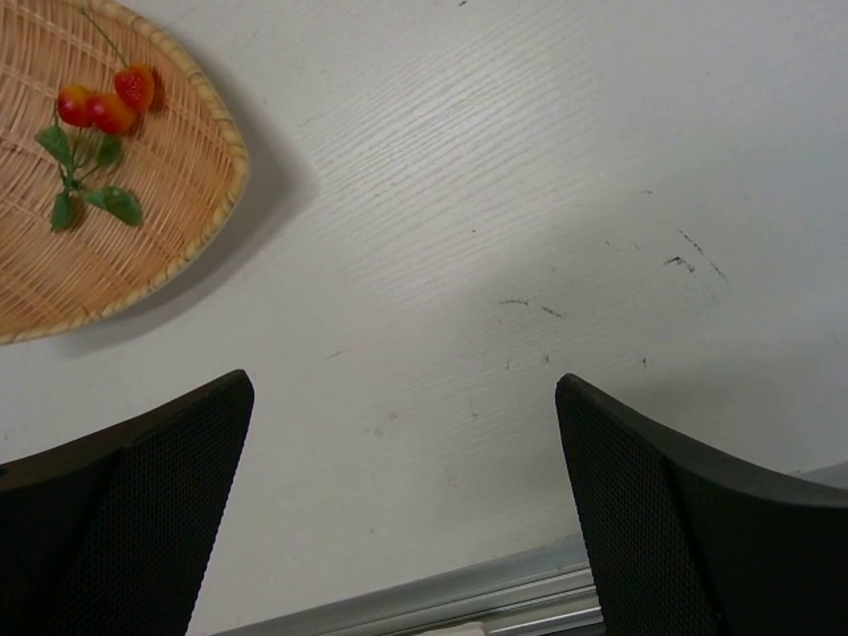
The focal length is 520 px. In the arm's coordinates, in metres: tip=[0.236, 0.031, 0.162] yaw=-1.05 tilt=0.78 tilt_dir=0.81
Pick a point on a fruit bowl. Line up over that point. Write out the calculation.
Fruit bowl: at (159, 225)
Spot straight below the gripper: (487, 317)
Gap right in the picture ≈ -0.209 m
Gap up in the picture ≈ 0.052 m
Picture right, in the arm's axes = (cos(yaw), sin(yaw)) = (cos(-1.05), sin(-1.05)) = (0.498, -0.867)
Picture up, in the arm's axes = (-sin(yaw), cos(yaw)) = (0.867, 0.498)
Move = gap right × picture right + gap up × picture up = -0.209 × (0.498, -0.867) + 0.052 × (0.867, 0.498) = (-0.059, 0.207) m
Goal = tip + move = (0.236, 0.031) + (-0.059, 0.207) = (0.177, 0.238) m
Length of the move = √((-0.059)² + 0.207²) = 0.215 m
Lined up to begin with (within 0.02 m)? 0.215 ≥ 0.02, so no
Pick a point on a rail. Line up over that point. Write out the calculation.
Rail: at (437, 596)
Spot straight below the gripper: (487, 317)
Gap right in the picture ≈ -0.028 m
Gap up in the picture ≈ -0.184 m
Picture right, in the arm's axes = (cos(yaw), sin(yaw)) = (cos(-1.05), sin(-1.05)) = (0.498, -0.867)
Picture up, in the arm's axes = (-sin(yaw), cos(yaw)) = (0.867, 0.498)
Move = gap right × picture right + gap up × picture up = -0.028 × (0.498, -0.867) + (-0.184) × (0.867, 0.498) = (-0.173, -0.067) m
Goal = tip + move = (0.236, 0.031) + (-0.173, -0.067) = (0.063, -0.036) m
Length of the move = √((-0.173)² + (-0.067)²) = 0.186 m
Lined up to begin with (within 0.02 m)? 0.186 ≥ 0.02, so no
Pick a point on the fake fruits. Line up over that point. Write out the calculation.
Fake fruits: at (113, 100)
Spot straight below the gripper: (487, 317)
Gap right in the picture ≈ -0.225 m
Gap up in the picture ≈ 0.127 m
Picture right, in the arm's axes = (cos(yaw), sin(yaw)) = (cos(-1.05), sin(-1.05)) = (0.498, -0.867)
Picture up, in the arm's axes = (-sin(yaw), cos(yaw)) = (0.867, 0.498)
Move = gap right × picture right + gap up × picture up = -0.225 × (0.498, -0.867) + 0.127 × (0.867, 0.498) = (-0.002, 0.258) m
Goal = tip + move = (0.236, 0.031) + (-0.002, 0.258) = (0.234, 0.289) m
Length of the move = √((-0.002)² + 0.258²) = 0.258 m
Lined up to begin with (within 0.02 m)? 0.258 ≥ 0.02, so no
